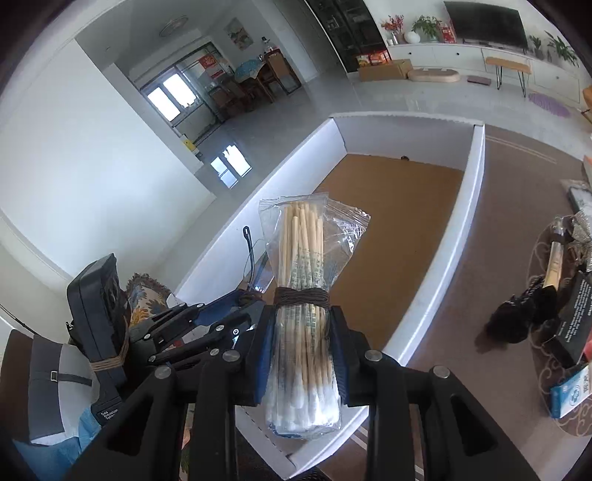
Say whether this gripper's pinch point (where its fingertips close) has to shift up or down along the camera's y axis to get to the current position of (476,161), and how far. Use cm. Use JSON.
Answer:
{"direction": "up", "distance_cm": 14.7}

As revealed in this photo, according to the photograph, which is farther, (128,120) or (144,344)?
(128,120)

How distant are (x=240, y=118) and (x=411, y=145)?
4.44m

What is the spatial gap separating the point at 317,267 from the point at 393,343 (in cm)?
8.7

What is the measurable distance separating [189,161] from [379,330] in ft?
10.44

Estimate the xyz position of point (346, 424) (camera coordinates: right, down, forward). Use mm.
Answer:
(33, 119, 124)

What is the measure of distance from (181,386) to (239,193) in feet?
6.86

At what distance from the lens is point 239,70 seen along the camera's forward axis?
3153 millimetres

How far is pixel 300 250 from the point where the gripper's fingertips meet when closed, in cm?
4.0

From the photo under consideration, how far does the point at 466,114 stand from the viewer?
1135mm

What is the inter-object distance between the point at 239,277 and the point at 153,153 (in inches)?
67.50

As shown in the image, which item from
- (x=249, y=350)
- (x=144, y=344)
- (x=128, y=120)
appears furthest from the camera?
(x=128, y=120)

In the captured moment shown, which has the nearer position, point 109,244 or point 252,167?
point 109,244

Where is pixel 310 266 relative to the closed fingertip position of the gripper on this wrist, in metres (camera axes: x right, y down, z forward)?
(0.005, -0.029, 0.004)

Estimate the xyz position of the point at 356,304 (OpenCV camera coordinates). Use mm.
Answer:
(73, 65, 283)

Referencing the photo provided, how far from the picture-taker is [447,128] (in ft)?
0.84

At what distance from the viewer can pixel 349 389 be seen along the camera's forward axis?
0.215 ft

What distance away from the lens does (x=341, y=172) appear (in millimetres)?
446

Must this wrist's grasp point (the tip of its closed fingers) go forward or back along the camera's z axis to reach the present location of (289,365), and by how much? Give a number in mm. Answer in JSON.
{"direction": "back", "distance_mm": 33}

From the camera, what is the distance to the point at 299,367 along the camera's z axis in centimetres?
9.5

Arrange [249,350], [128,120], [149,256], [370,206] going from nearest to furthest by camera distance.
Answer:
[249,350] → [370,206] → [128,120] → [149,256]

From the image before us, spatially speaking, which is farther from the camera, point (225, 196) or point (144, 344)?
point (225, 196)

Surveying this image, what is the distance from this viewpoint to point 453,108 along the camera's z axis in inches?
48.49

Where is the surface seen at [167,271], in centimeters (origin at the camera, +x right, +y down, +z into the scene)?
(-119.2, 16.1, 181.5)

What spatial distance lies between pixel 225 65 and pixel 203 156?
2.52m

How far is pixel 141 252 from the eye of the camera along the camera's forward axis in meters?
1.68

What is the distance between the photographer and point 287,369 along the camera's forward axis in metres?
0.10
